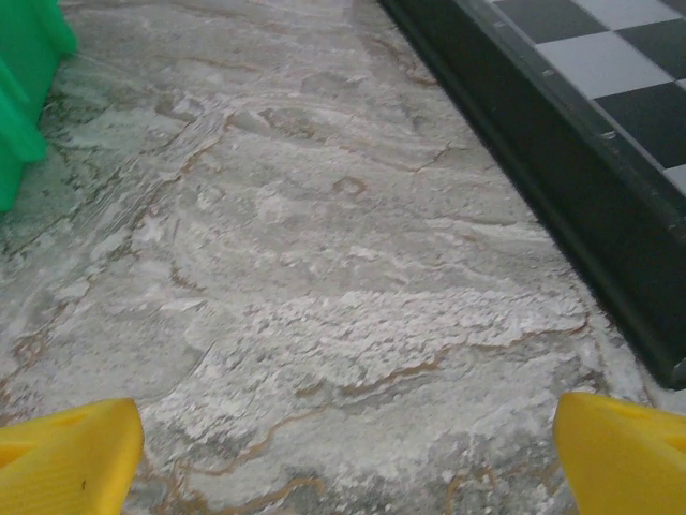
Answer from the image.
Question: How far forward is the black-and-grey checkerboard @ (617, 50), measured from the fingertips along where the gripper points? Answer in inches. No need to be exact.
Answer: 5 inches

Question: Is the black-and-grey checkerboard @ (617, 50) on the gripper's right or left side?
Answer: right

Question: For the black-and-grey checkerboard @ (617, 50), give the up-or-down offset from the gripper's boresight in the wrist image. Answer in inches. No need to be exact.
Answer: up 3 inches

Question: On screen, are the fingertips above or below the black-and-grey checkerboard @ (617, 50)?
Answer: below

